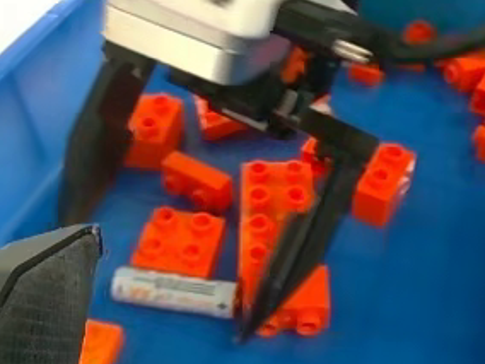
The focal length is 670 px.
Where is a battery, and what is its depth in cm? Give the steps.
Position in the image: (142, 287)
Opposite edges: (111, 282), (236, 301)
Apparent span = √((236 − 111)² + (301 − 282)²) = 126 px
Real span ≈ 4.8 cm
Distance = focal length × real span ÷ apparent span = 670 × 4.8 ÷ 126 = 25.5 cm
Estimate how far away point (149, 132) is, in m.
0.290
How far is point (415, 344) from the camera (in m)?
0.238
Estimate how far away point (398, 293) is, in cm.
25.3
